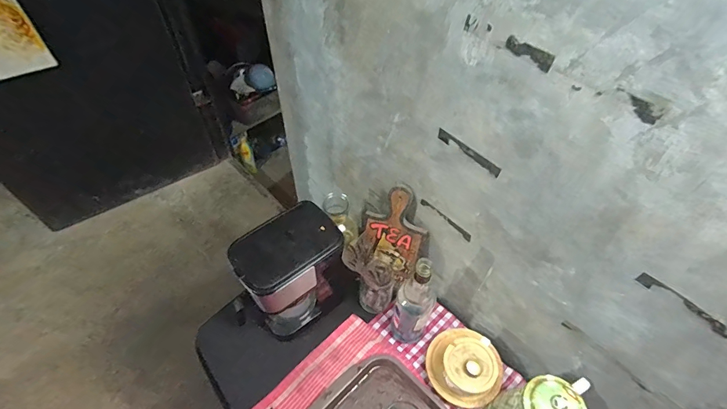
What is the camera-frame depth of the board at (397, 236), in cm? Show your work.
Edge pixels: (362, 213), (412, 270)
Real span across the view ~ 16.5 cm
Span in the image = sqrt((412 - 362)**2 + (270 - 213)**2) = 76 px
Focal length ~ 390 px
Distance = focal length * real span / span in the image = 390 * 16.5 / 76 = 84.7 cm
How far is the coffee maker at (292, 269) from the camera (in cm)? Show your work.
Edge pixels: (249, 296), (344, 238)
Real span across the view ~ 23.2 cm
Span in the image = sqrt((344 - 249)**2 + (296 - 238)**2) = 111 px
Distance = focal length * real span / span in the image = 390 * 23.2 / 111 = 81.5 cm
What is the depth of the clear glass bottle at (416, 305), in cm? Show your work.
Edge pixels: (429, 260), (401, 342)
Real span across the view ~ 17.4 cm
Span in the image = sqrt((429 - 401)**2 + (342 - 260)**2) = 87 px
Distance = focal length * real span / span in the image = 390 * 17.4 / 87 = 78.0 cm
